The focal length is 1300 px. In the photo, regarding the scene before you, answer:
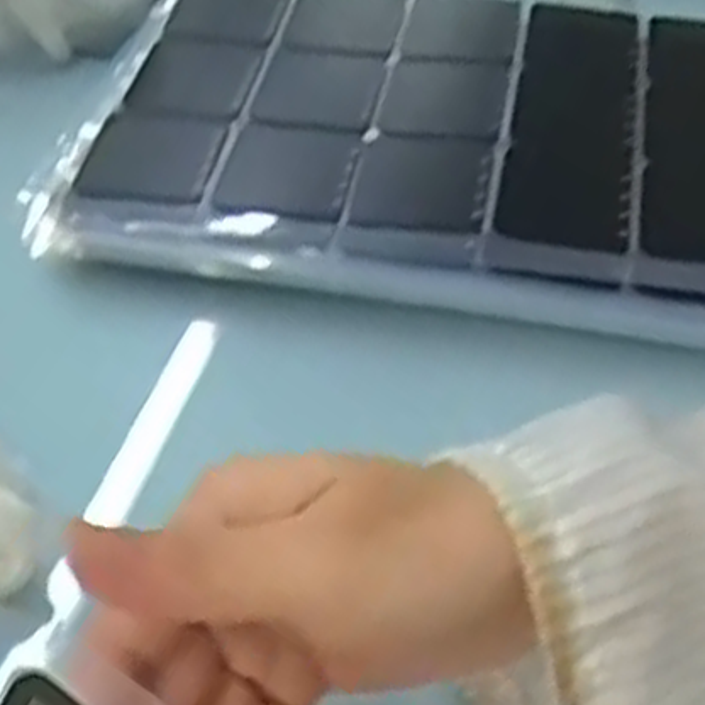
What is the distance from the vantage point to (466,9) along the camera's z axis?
1.915 ft

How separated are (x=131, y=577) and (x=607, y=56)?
373 millimetres

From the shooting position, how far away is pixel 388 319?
46.4cm

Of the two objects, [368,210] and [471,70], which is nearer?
[368,210]

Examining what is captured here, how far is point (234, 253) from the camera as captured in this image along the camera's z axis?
469 millimetres

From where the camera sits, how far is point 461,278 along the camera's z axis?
0.453 m

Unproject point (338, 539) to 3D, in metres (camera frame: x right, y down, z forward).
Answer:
(-0.003, 0.041, 0.281)

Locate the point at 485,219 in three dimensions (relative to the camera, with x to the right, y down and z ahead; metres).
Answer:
(0.049, -0.049, 0.479)

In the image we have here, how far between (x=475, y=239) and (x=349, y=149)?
0.257 feet

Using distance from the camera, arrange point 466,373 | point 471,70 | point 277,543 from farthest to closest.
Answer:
point 471,70
point 466,373
point 277,543

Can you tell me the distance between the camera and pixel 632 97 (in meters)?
0.543

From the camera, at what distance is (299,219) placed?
1.570 feet

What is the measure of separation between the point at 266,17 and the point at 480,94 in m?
0.115

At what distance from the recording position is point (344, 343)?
47.5cm

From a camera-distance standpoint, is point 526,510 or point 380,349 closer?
point 526,510

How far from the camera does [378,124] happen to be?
0.520 meters

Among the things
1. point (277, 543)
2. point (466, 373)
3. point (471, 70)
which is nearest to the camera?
point (277, 543)

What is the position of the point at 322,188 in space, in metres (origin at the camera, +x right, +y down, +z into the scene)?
(-0.011, -0.062, 0.493)

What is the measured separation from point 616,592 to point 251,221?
0.234 metres

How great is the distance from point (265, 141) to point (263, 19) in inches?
3.86

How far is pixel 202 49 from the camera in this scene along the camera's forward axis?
571 mm

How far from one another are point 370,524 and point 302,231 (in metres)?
0.208

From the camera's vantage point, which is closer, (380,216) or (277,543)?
(277,543)
